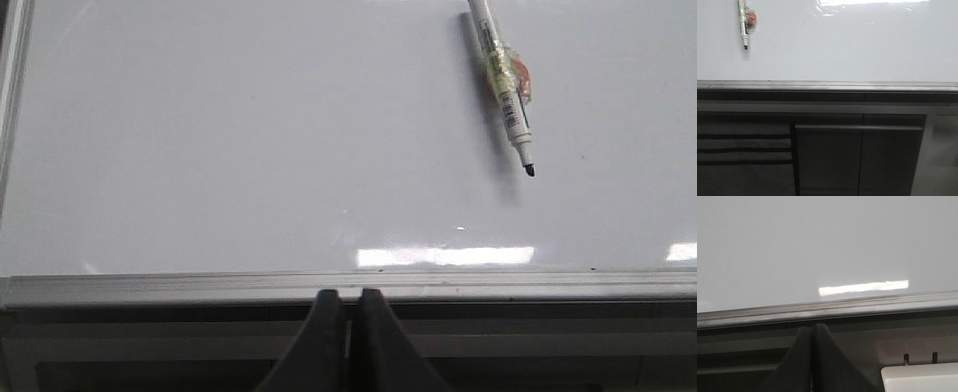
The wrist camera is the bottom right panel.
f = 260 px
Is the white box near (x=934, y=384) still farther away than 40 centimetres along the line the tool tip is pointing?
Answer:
No.
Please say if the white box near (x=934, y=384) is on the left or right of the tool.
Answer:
Right.
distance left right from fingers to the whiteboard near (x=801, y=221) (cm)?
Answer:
Left 1.2 centimetres.
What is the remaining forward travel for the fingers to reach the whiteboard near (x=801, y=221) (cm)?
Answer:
22.3 centimetres.
